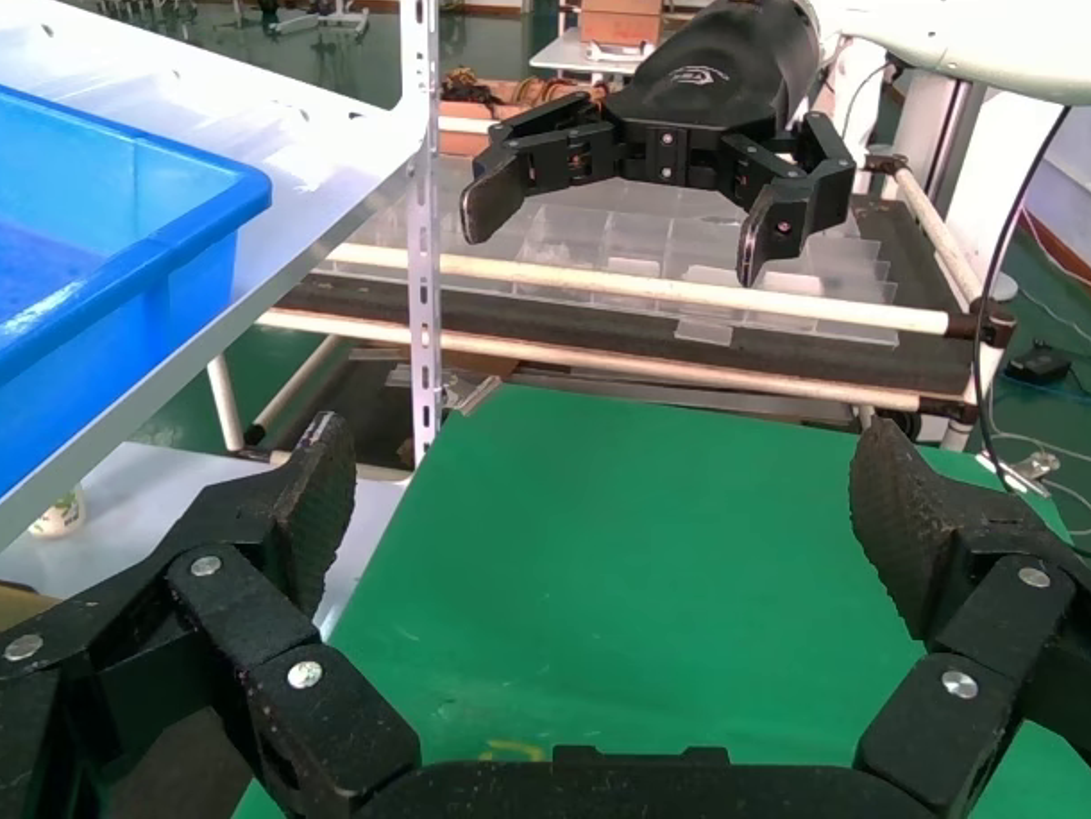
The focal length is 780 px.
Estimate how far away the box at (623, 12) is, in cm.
311.0
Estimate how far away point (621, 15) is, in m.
3.10
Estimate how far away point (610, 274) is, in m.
0.99
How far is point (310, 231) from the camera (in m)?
0.49
